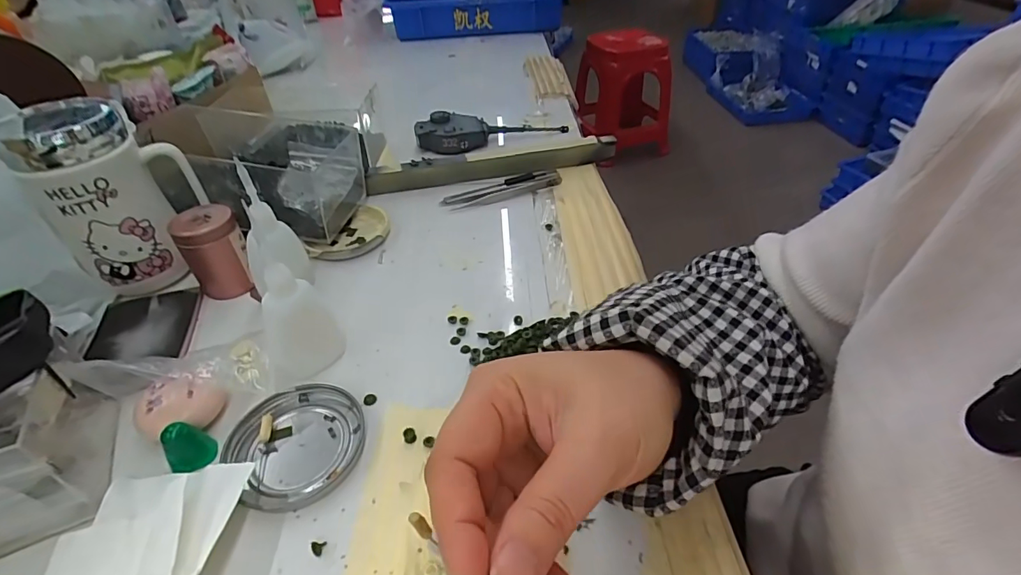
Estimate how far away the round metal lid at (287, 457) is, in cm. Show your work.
Endpoints: (221, 448), (363, 447)
Physical size ≈ 8.4 cm
Size in pixels = √((363 - 221)² + (448 - 447)²) = 142 px
Focal length ≈ 480 px
Distance from the camera = focal length · physical size / size in pixels = 480 · 8.4 / 142 = 28.4 cm
